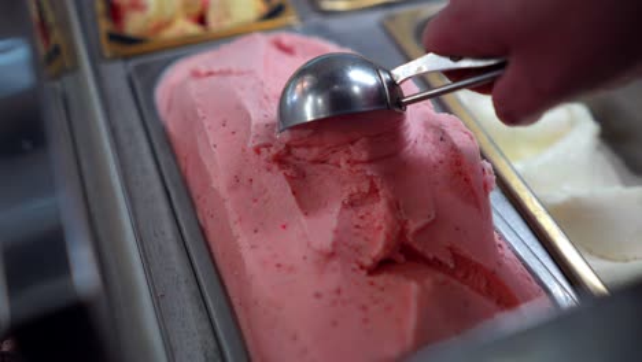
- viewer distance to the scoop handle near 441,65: 0.42 metres
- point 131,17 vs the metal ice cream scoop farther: point 131,17
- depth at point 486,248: 0.43 metres
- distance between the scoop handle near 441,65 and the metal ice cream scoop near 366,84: 0.04 metres
